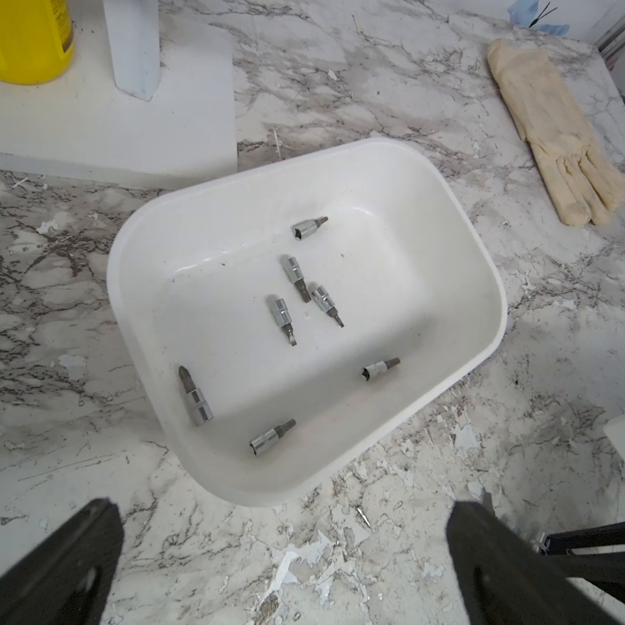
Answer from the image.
Q1. Determine the displacement, expressed in the gripper frame, that brings the fingertips to the yellow container at pixel (x=10, y=38). I need it in cm. Reply in plain English.
A1. The TCP reaches the yellow container at pixel (x=10, y=38) after a tool-frame translation of 15.8 centimeters left, 13.2 centimeters up and 18.8 centimeters forward.

Q2. How far does the camera sit from the white storage box at pixel (x=125, y=259)? I need it in cm. Reply in plain English.
A2. In camera coordinates, the white storage box at pixel (x=125, y=259) has a depth of 18.0 centimeters.

Q3. Lining up with the white storage box at pixel (x=125, y=259) — what's the left/right and up/down move for the gripper? I need it in cm. Reply in plain English.
A3. For the TCP to aim directly at the white storage box at pixel (x=125, y=259), the required in-plane correction is 8.1 centimeters left and 3.2 centimeters up.

